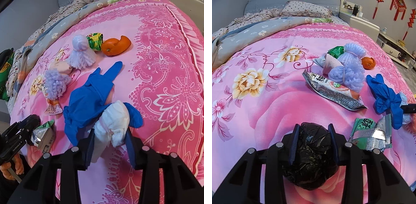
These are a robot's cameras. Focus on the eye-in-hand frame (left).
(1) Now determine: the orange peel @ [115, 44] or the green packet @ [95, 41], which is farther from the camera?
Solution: the green packet
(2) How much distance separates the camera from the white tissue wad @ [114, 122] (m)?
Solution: around 0.106 m
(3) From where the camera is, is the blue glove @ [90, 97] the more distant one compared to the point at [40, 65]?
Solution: nope
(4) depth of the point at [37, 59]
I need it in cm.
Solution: around 46.0 cm
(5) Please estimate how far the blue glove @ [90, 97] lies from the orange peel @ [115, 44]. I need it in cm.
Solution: around 12.0 cm
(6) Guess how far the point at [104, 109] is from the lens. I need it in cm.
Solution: around 12.6 cm
